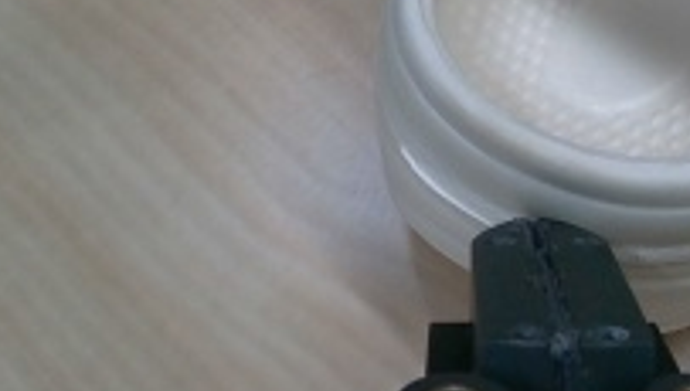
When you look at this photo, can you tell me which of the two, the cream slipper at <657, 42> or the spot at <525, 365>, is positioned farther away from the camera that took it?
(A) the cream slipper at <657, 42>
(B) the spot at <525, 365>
A
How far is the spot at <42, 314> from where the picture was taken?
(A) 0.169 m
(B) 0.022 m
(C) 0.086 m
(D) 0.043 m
A
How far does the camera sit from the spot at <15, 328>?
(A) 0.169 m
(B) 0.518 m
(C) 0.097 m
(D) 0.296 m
A
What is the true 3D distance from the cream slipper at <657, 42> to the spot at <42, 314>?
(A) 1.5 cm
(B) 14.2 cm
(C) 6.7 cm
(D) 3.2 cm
B
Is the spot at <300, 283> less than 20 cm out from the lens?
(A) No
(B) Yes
B
